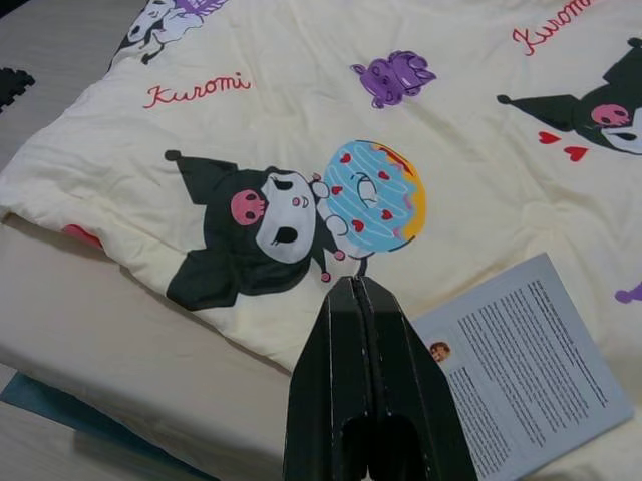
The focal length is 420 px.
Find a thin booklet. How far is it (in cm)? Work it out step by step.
Position in the image: (537, 366)
Edges: (473, 289), (560, 454)
Span in pixels = √((560 − 473)² + (454 − 289)²) = 187 px
True span ≈ 13.6 cm
Distance = focal length × true span ÷ span in pixels = 420 × 13.6 ÷ 187 = 30.5 cm
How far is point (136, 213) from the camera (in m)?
0.431
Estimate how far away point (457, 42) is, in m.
0.551
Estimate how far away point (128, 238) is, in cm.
41.8
